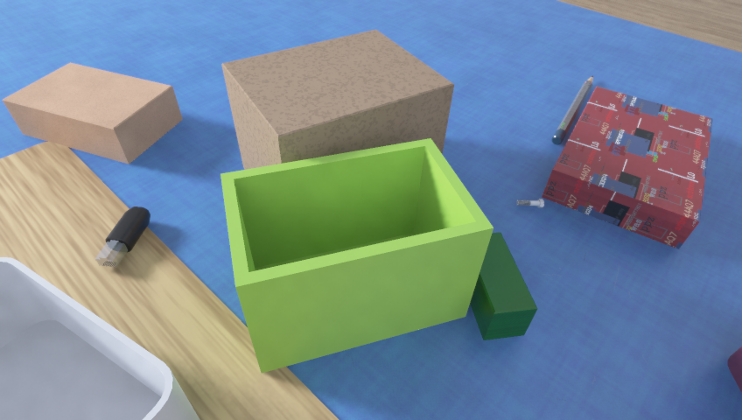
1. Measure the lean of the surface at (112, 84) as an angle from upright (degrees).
90
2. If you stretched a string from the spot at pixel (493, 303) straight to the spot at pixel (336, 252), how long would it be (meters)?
0.11
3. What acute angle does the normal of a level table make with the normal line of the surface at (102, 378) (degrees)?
0
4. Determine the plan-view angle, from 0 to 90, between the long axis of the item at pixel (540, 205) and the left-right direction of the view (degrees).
1
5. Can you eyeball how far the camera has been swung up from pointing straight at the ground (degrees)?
46
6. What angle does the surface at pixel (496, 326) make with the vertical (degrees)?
0
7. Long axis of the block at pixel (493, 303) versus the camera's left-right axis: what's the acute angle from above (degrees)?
81
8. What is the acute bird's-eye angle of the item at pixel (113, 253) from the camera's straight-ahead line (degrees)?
5
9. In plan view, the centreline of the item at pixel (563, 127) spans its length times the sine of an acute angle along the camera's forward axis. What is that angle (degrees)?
58
